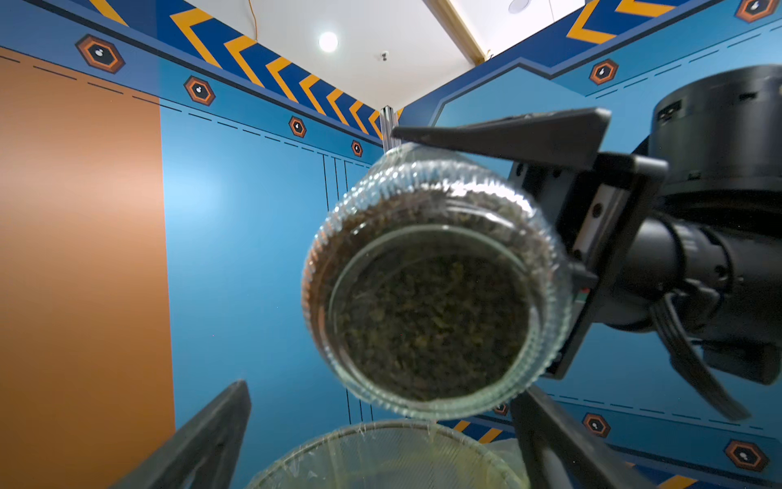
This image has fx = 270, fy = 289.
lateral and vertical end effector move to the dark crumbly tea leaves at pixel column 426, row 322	Right 0.012 m, then up 0.032 m.
